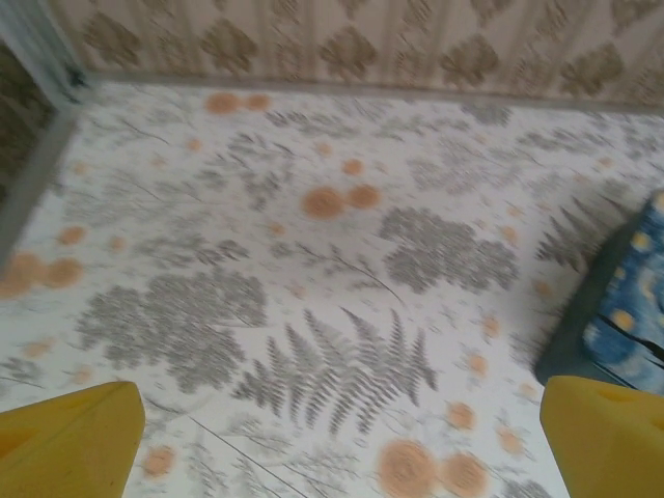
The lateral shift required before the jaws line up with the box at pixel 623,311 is 19cm to the right.
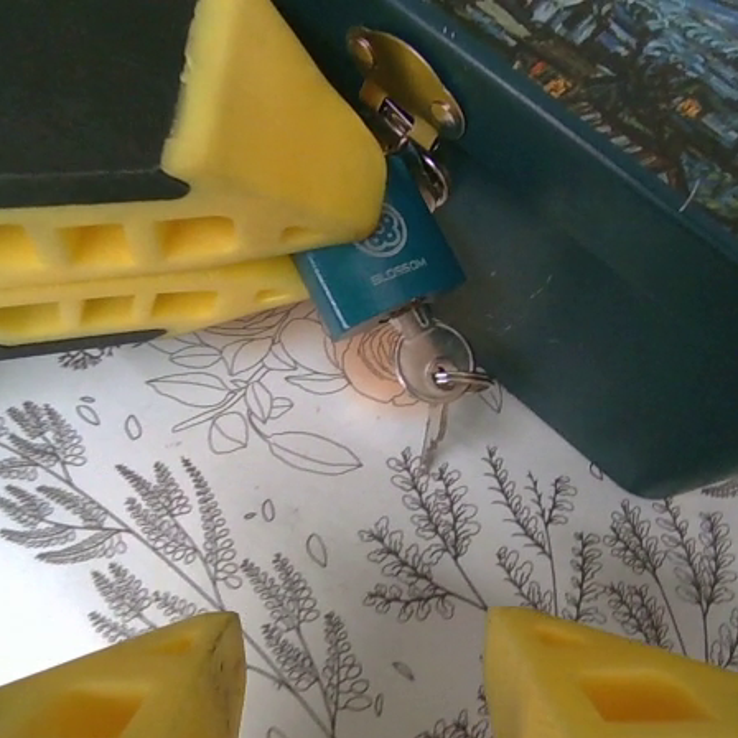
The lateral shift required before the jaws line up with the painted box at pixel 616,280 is 4cm to the right.
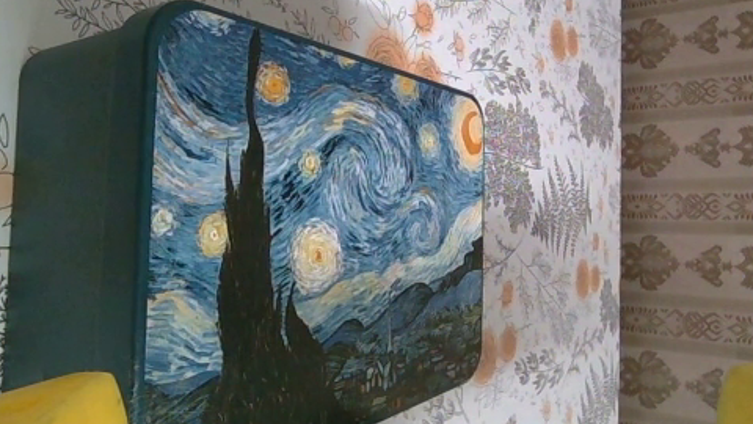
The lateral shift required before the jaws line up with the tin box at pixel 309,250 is 3cm to the left.
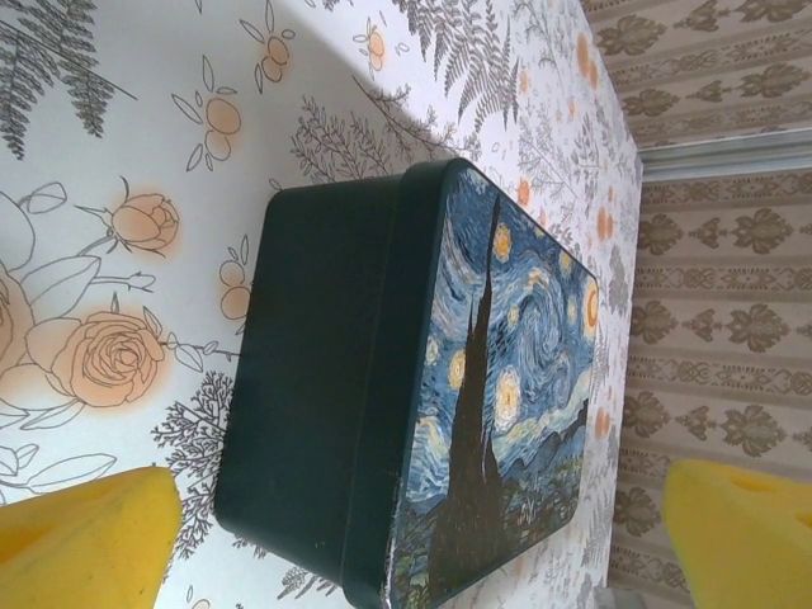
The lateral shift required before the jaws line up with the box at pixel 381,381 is 1cm to the left.
